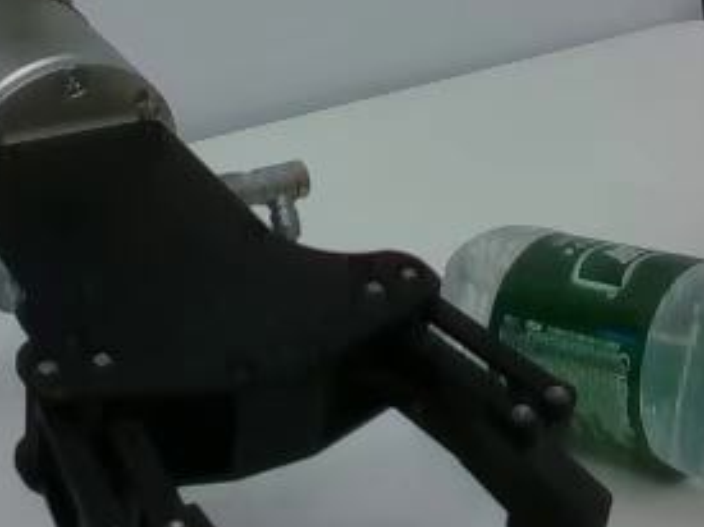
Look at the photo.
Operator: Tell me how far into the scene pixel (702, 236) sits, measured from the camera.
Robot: approximately 616 mm
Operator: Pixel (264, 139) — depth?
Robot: approximately 830 mm
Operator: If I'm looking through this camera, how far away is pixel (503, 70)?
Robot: approximately 879 mm
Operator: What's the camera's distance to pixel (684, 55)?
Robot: approximately 853 mm
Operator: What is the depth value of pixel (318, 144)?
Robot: approximately 805 mm
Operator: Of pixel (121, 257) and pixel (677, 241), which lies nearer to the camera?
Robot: pixel (121, 257)
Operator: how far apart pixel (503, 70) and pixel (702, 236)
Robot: approximately 286 mm
